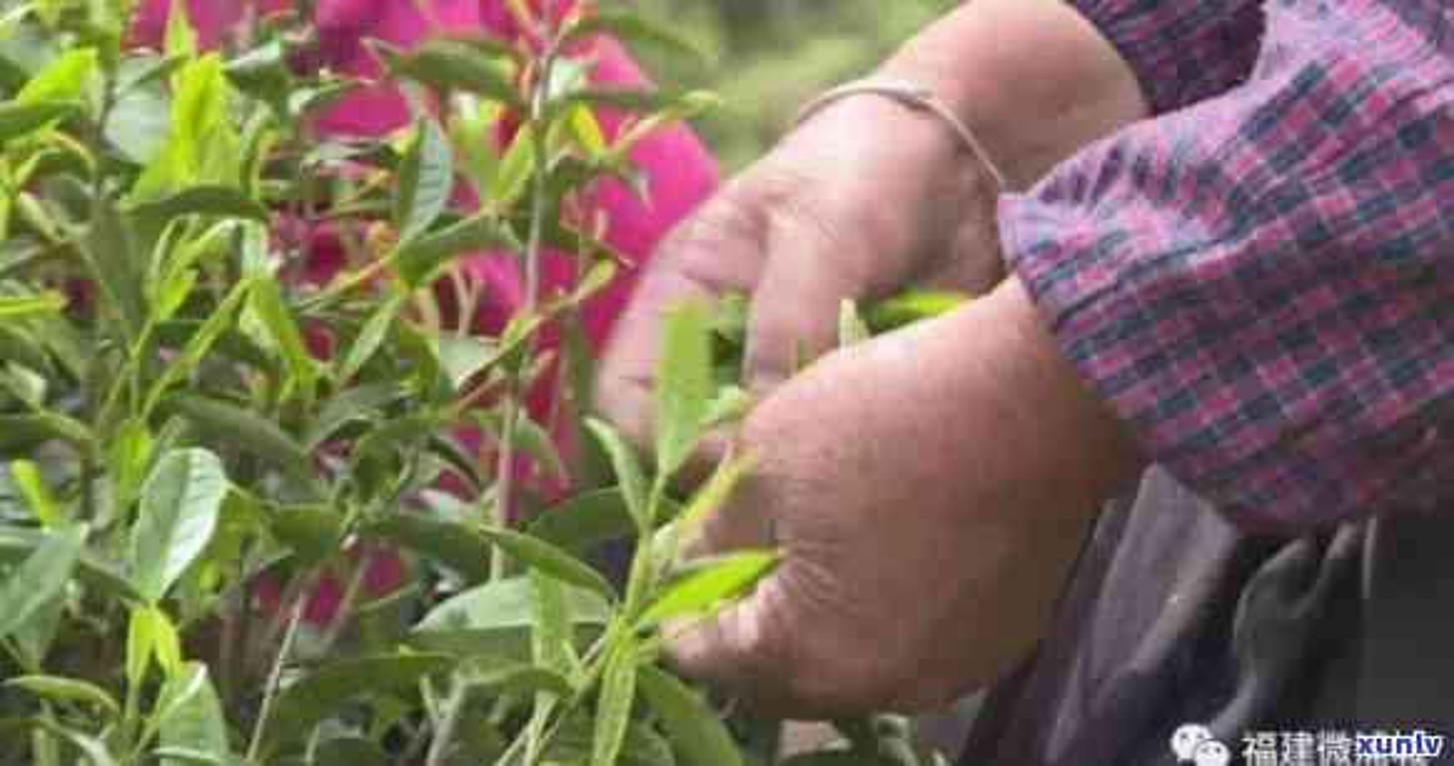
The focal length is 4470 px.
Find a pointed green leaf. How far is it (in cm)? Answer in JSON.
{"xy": [500, 620], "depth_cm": 115.8}
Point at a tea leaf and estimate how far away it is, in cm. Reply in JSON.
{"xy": [342, 689], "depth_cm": 114.8}
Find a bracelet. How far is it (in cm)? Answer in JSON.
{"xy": [914, 103], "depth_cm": 145.2}
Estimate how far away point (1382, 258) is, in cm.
120.6
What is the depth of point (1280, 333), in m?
1.224
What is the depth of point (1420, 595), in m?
1.294
